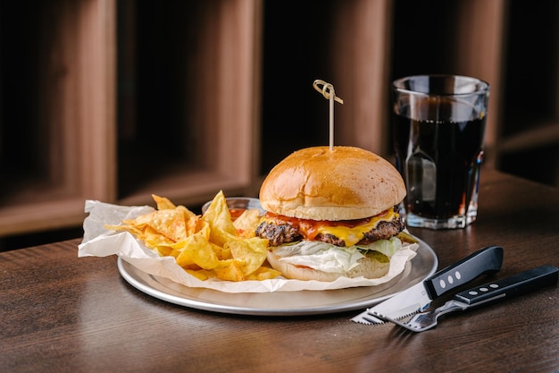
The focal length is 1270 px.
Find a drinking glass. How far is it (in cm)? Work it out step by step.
Location: (440, 147)
Edge pixels: (438, 75), (440, 227)
Size in pixels = √((440 − 438)² + (227 − 75)²) = 152 px
True size ≈ 13.6 cm
Depth = focal length × true size ÷ size in pixels = 1270 × 13.6 ÷ 152 = 113.6 cm
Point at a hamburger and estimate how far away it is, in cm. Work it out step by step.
Location: (331, 214)
Edge pixels: (258, 224), (397, 210)
Size in pixels = √((397 − 258)² + (224 − 210)²) = 140 px
True size ≈ 10.7 cm
Depth = focal length × true size ÷ size in pixels = 1270 × 10.7 ÷ 140 = 97.1 cm
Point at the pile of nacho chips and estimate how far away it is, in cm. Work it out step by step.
Location: (204, 240)
Edge pixels: (107, 225), (279, 274)
Size in pixels = √((279 − 107)² + (274 − 225)²) = 179 px
True size ≈ 13.8 cm
Depth = focal length × true size ÷ size in pixels = 1270 × 13.8 ÷ 179 = 97.9 cm
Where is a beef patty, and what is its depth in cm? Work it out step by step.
Location: (294, 233)
Edge pixels: (256, 234), (403, 229)
Size in pixels = √((403 − 256)² + (234 − 229)²) = 147 px
True size ≈ 11.2 cm
Depth = focal length × true size ÷ size in pixels = 1270 × 11.2 ÷ 147 = 96.8 cm
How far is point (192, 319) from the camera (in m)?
0.903
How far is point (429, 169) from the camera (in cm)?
114.4
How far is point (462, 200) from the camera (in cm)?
114.1
